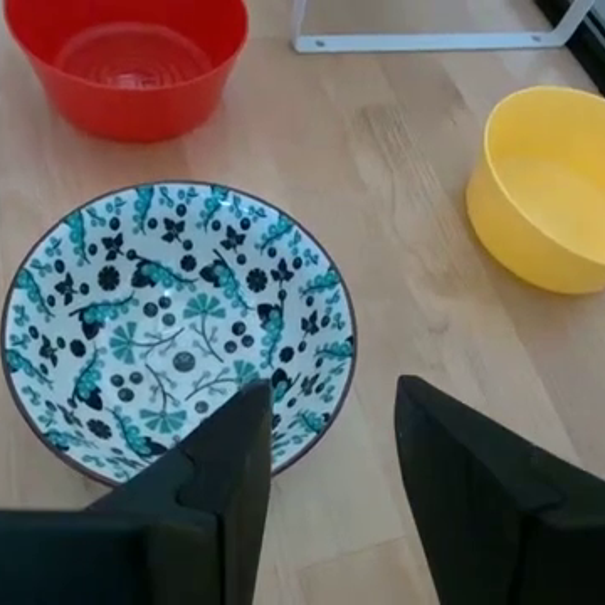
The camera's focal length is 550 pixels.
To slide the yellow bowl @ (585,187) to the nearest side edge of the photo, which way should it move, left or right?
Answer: Right.
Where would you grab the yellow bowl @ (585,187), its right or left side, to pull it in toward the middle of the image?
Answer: Left.
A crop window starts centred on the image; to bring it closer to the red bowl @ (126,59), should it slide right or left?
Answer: Left.
